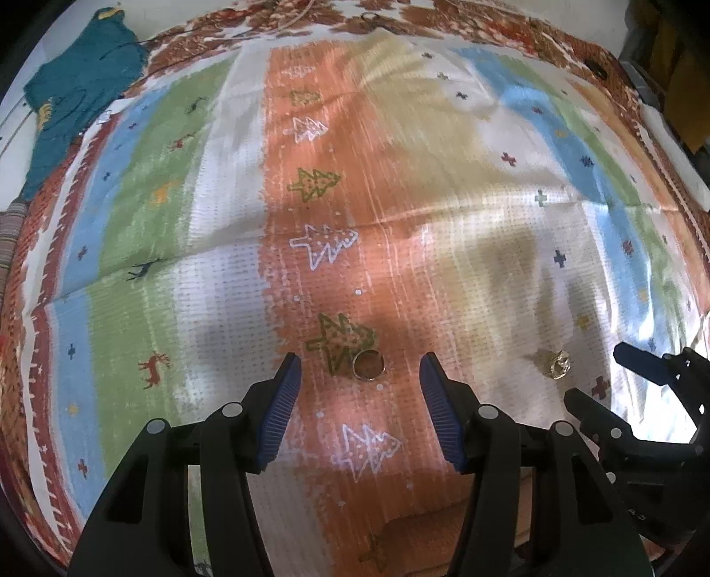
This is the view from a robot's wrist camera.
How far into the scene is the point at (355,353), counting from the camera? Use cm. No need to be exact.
Along the camera's viewing axis, the point at (355,353) is 16 centimeters out.
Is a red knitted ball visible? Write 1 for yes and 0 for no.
0
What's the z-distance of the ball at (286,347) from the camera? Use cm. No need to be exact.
This image doesn't seem to have a ball in it.
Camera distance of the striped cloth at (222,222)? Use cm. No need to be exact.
Seen from the camera, the striped cloth at (222,222) lies at a depth of 19 centimeters.
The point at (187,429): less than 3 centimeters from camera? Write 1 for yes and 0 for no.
0
